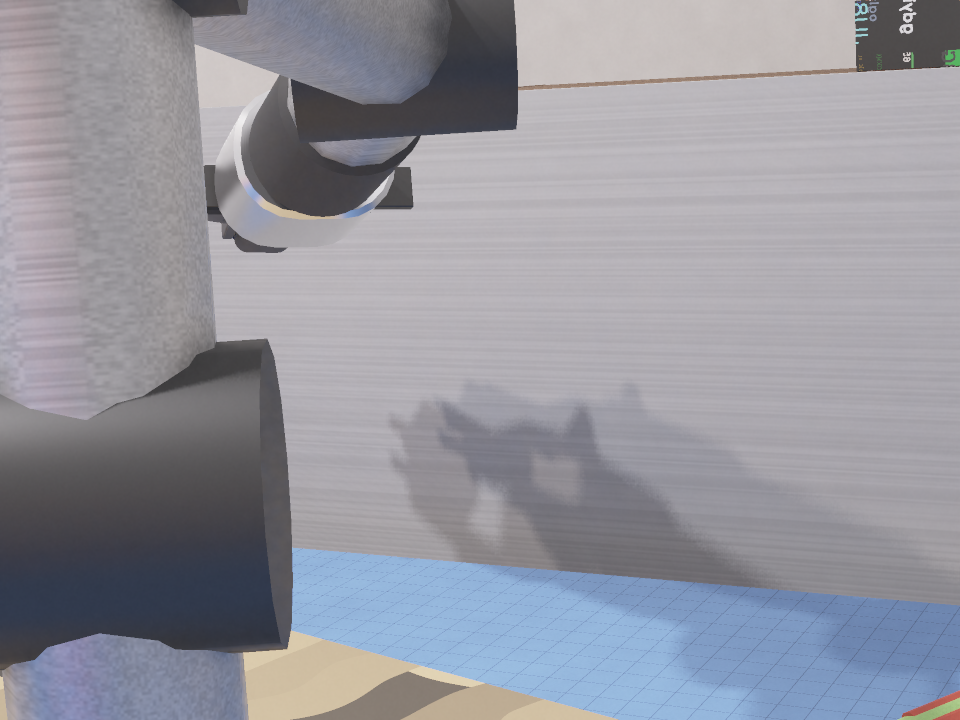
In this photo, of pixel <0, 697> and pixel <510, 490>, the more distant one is pixel <510, 490>.
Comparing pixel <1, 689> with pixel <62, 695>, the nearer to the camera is pixel <62, 695>.
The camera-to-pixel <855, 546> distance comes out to 85.7 centimetres.
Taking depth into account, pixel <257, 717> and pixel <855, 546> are 32.8 centimetres apart.
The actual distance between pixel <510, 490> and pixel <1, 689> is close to 30.8 centimetres.
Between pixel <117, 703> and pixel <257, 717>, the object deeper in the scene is pixel <257, 717>.
